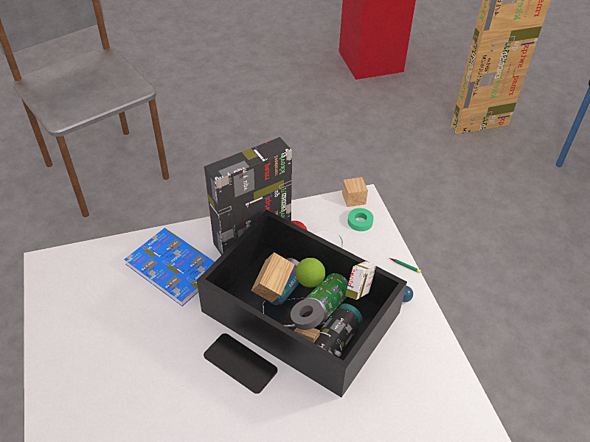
distance from camera to the can located at (329, 294) - 5ft
the book located at (169, 265) depth from viewpoint - 5ft
the spot at (367, 309) distance to camera - 5ft
camera depth of the spot at (294, 31) - 12ft
